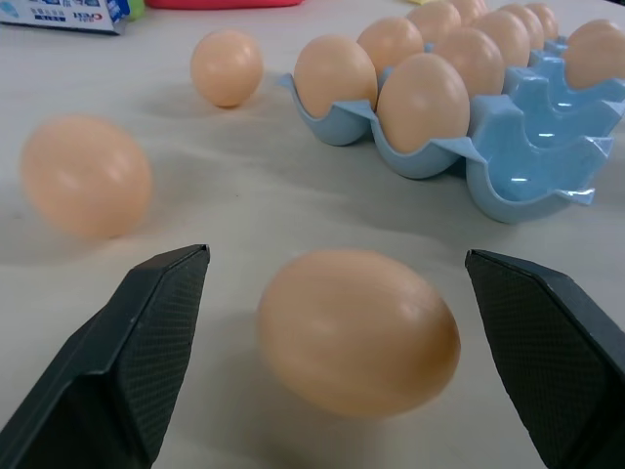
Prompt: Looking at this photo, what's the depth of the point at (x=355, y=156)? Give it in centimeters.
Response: 21 centimeters

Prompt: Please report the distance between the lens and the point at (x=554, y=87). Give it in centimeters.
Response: 23 centimeters

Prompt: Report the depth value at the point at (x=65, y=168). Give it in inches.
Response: 5 inches

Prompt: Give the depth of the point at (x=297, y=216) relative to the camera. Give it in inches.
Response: 7 inches

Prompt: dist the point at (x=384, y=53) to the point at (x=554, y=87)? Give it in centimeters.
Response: 11 centimeters

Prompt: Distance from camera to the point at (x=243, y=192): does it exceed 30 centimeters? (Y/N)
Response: N

